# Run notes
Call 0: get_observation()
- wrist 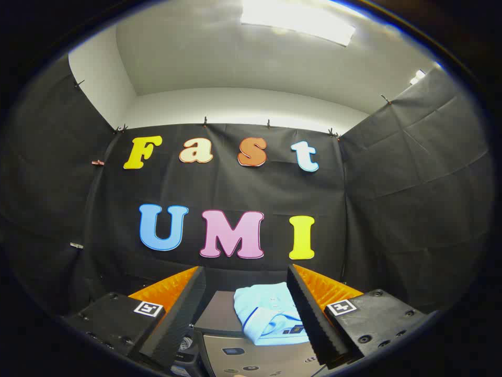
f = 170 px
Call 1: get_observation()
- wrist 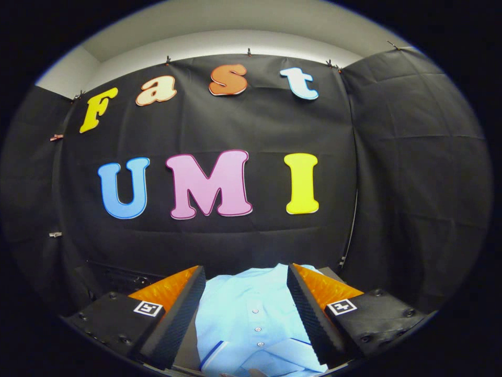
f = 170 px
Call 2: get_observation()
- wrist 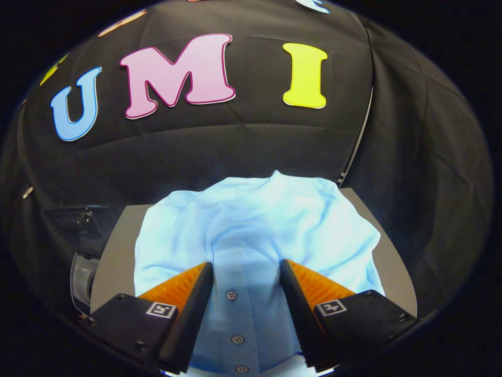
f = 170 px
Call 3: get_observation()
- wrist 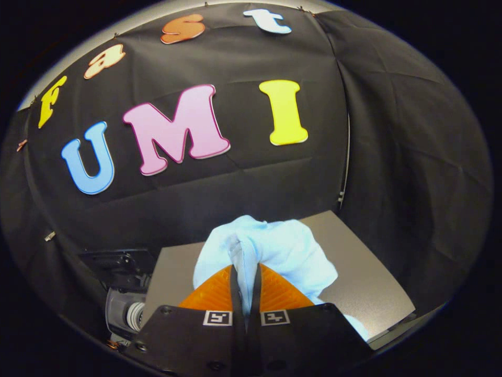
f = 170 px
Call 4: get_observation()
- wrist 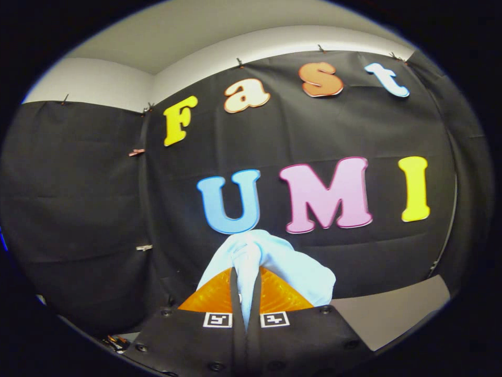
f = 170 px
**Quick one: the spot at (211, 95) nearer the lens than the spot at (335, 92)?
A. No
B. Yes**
A. No

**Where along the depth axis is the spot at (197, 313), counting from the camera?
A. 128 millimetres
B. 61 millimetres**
B. 61 millimetres

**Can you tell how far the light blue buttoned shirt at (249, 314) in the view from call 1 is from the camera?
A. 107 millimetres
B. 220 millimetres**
B. 220 millimetres

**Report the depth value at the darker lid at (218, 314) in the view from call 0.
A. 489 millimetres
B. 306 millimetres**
B. 306 millimetres

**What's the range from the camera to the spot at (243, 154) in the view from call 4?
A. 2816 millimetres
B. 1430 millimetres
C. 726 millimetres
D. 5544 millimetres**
C. 726 millimetres

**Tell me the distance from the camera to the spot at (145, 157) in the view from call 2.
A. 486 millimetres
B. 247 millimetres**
A. 486 millimetres

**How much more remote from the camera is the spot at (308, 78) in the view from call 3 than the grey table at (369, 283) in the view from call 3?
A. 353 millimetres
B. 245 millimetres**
A. 353 millimetres

